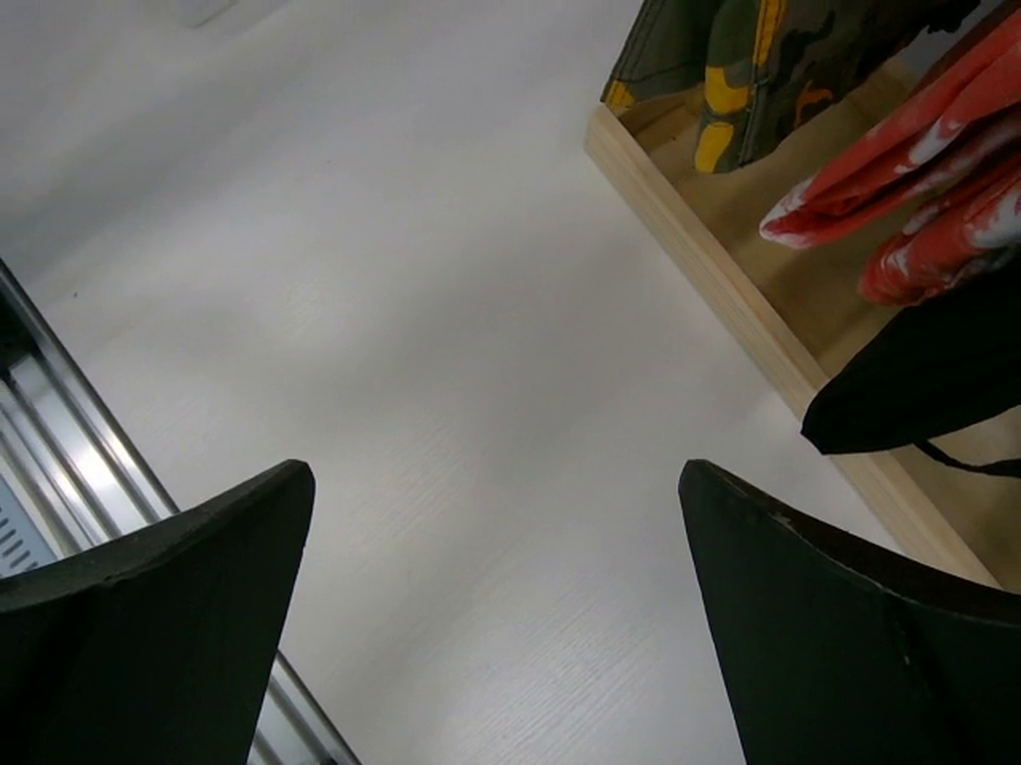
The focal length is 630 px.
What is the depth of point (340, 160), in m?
0.552
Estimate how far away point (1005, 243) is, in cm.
25.9
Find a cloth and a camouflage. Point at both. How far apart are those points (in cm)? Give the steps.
Cloth: at (954, 134), depth ≈ 23.0 cm
Camouflage: at (756, 80), depth ≈ 32.8 cm
Gap across the image ≈ 7.7 cm
Depth gap = 32.8 − 23.0 = 9.8 cm
Straight-line distance = √(gap across the image² + depth gap²) = √(7.7² + 9.8²) = 12.5 cm
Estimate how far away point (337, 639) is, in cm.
46.8
